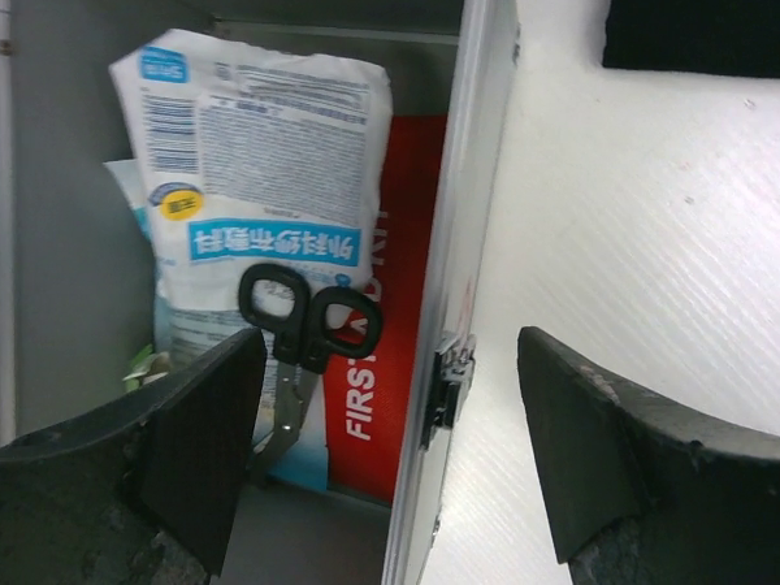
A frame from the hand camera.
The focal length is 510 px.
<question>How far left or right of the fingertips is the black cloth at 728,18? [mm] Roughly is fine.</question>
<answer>129 right</answer>
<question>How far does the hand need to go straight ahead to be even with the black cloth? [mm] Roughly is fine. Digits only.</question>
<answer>113</answer>
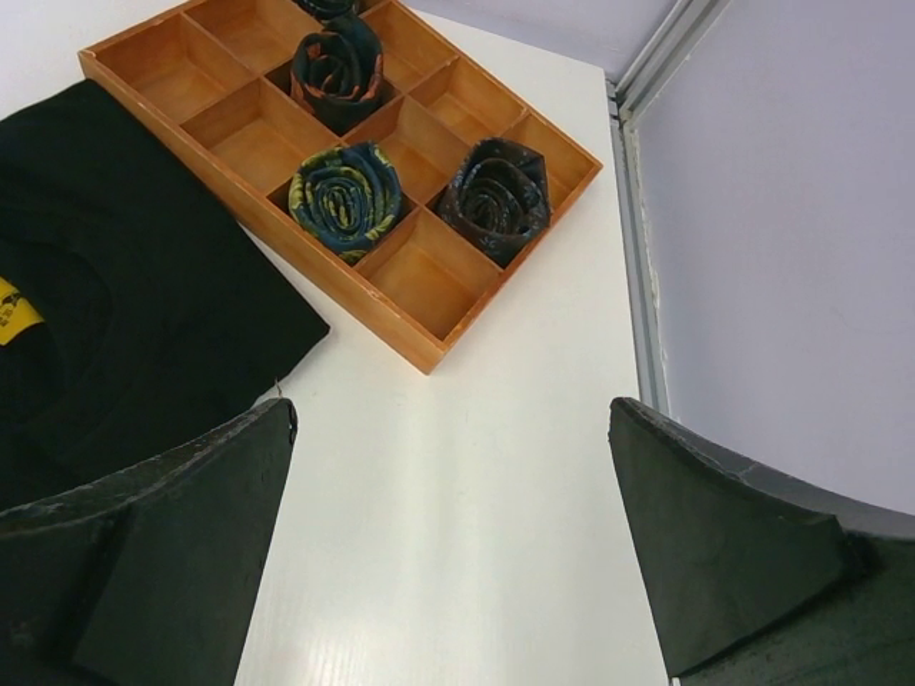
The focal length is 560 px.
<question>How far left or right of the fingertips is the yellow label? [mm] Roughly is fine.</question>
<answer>253 left</answer>
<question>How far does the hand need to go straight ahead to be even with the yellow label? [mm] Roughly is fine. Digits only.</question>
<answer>135</answer>
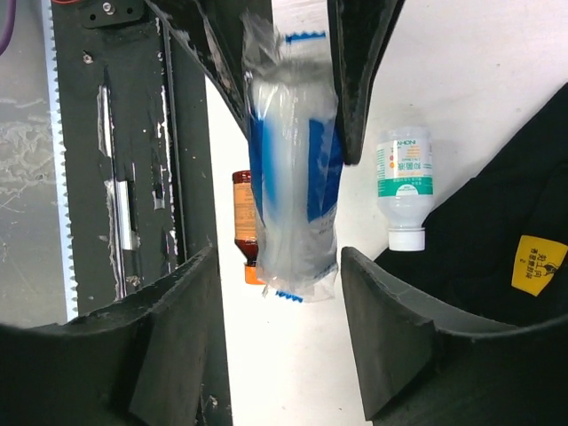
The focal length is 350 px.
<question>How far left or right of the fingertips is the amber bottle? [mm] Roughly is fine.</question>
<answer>30 left</answer>
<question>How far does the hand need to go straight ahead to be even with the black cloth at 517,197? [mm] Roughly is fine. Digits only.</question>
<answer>107</answer>
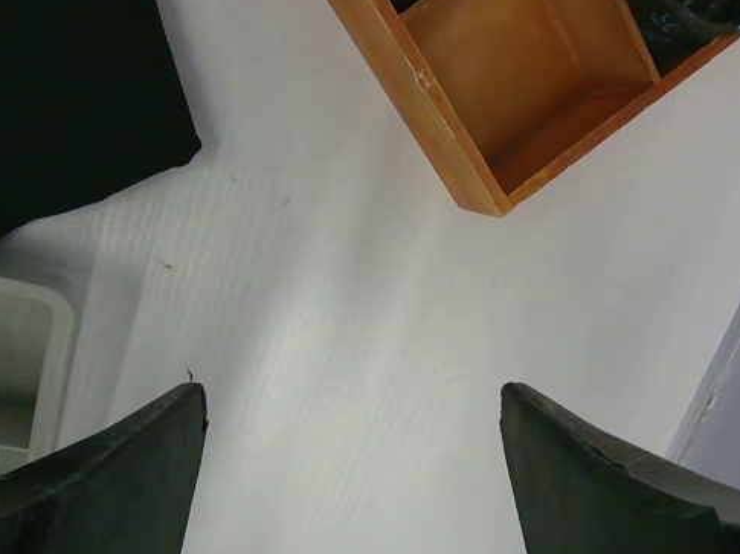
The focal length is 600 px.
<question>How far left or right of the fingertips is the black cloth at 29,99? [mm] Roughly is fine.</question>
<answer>120 left</answer>
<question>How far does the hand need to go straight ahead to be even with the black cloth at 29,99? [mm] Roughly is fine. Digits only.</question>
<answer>123</answer>
